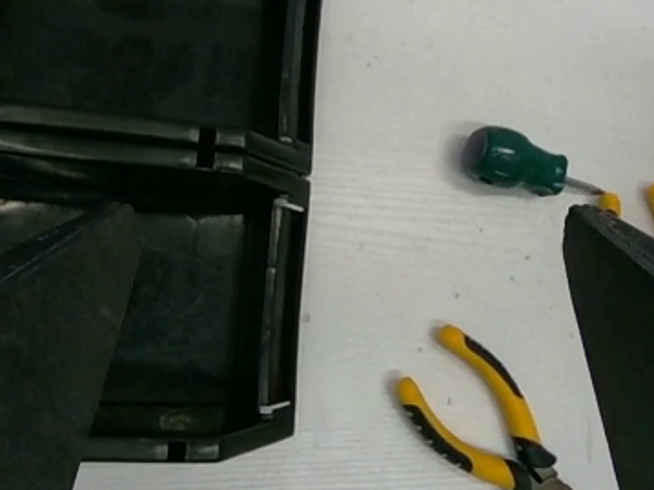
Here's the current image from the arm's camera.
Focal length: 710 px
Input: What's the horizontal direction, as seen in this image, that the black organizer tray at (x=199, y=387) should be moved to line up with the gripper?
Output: Right
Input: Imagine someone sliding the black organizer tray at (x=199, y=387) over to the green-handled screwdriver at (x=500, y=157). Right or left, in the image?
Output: Right
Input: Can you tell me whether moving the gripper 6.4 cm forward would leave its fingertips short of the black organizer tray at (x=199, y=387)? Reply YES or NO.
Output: NO
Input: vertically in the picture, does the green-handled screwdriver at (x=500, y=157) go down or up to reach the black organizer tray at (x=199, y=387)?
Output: Down
